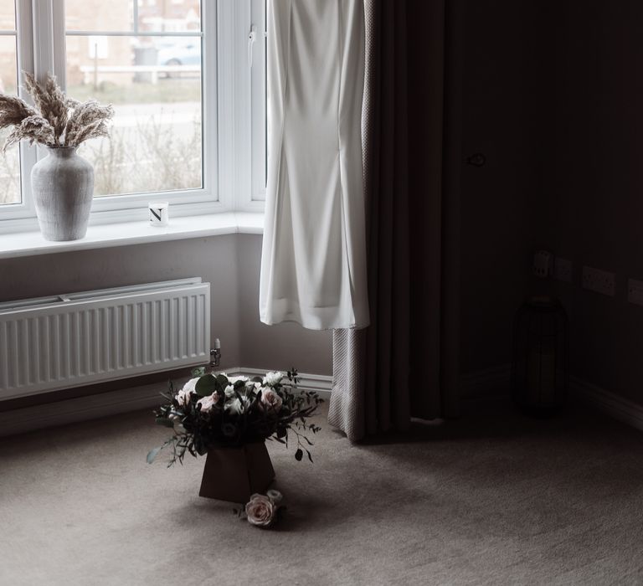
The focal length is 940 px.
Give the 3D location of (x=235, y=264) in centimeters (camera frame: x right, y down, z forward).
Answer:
(-34, -12, 377)

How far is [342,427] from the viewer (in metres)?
3.46

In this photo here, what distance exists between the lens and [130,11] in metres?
3.55

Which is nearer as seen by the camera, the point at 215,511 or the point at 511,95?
the point at 215,511

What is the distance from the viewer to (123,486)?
3.05 metres

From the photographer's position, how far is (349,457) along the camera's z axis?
329 centimetres

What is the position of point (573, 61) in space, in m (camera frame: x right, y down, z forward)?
(0.98, -0.90, 3.66)

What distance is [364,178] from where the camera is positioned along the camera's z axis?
3234 mm

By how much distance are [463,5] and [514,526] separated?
1.79 metres

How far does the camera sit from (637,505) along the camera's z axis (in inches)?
117

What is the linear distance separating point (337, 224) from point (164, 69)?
1.01 metres

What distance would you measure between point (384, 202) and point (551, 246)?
0.95m

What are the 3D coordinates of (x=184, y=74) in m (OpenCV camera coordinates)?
(-0.54, -0.86, 3.71)

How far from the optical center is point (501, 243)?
12.5 ft

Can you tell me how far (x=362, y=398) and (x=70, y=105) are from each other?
1.47 metres

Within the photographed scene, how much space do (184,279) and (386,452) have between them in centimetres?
102

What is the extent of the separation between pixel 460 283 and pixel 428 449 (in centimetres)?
73

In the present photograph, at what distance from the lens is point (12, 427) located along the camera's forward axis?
11.2 ft

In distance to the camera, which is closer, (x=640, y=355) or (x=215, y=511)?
(x=215, y=511)

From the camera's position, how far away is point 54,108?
3273 mm
